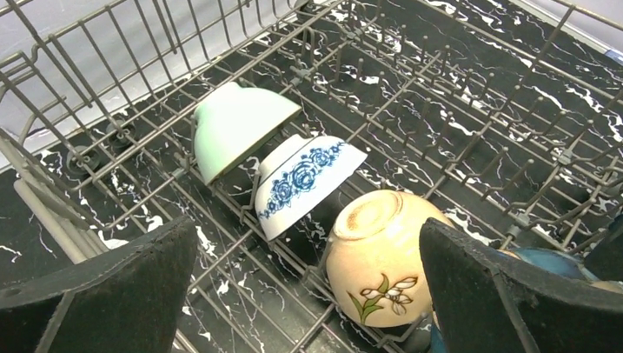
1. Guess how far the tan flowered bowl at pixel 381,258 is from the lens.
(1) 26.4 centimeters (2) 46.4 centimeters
1
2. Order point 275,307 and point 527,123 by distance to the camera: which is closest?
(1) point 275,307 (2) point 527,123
1
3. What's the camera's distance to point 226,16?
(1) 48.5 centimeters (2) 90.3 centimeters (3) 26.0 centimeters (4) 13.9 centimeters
1
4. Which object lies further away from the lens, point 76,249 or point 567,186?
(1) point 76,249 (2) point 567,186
2
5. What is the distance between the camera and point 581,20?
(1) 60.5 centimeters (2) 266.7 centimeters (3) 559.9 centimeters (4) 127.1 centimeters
1
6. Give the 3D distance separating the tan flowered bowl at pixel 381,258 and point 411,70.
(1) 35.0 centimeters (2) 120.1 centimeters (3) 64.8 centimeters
1
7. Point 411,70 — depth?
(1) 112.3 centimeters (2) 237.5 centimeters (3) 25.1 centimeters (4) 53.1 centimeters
4
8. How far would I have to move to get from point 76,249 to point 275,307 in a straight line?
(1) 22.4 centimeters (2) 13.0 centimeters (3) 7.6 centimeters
1
